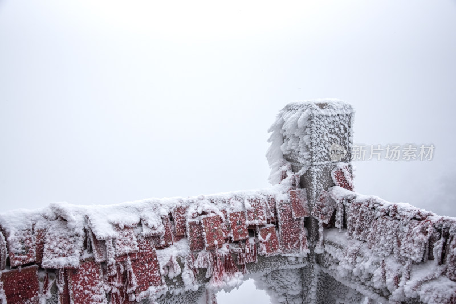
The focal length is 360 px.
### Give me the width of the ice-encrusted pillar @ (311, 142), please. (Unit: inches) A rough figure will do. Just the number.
10

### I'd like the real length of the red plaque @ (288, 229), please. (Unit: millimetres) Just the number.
149

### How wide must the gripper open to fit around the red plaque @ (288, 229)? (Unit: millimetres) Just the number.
65

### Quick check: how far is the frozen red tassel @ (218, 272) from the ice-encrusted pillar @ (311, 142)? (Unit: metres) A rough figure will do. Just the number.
0.44

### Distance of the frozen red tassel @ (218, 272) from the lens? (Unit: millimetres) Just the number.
913

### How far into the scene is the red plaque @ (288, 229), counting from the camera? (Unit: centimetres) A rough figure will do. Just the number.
102

